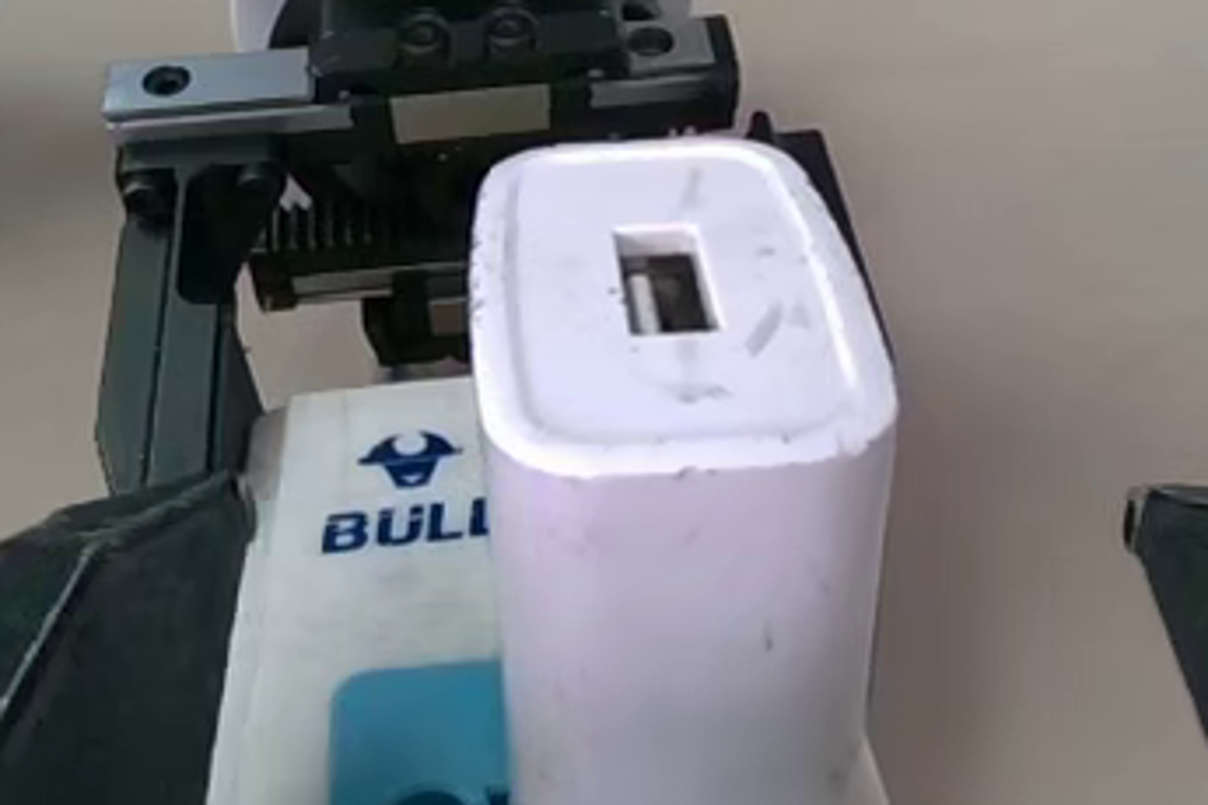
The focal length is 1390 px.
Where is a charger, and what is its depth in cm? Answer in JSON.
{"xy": [674, 565], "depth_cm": 8.2}
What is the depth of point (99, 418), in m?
0.15
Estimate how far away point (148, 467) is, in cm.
14.2
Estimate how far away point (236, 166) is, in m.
0.15
